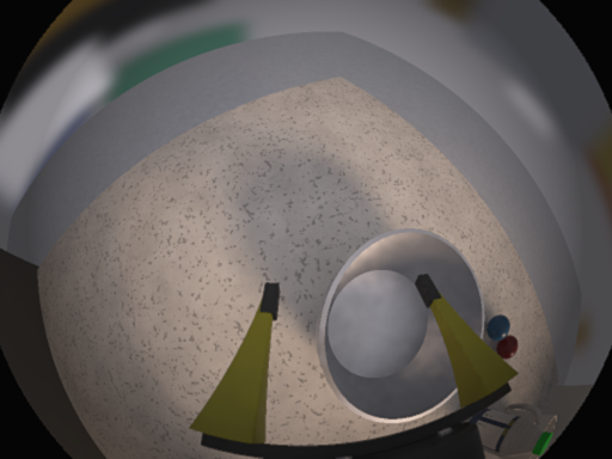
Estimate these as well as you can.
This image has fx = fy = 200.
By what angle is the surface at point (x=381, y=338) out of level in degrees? 0
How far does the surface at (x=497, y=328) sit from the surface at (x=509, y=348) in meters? 0.052
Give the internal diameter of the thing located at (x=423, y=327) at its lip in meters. 0.156
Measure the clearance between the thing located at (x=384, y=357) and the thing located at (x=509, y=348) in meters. 0.143
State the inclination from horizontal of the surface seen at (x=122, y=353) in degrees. 0
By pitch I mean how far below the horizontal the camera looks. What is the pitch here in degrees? 67
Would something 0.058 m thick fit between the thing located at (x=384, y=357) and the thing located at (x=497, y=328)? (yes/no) yes
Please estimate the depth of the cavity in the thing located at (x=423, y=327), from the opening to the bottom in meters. 0.073
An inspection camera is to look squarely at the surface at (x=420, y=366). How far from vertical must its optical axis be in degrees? 68
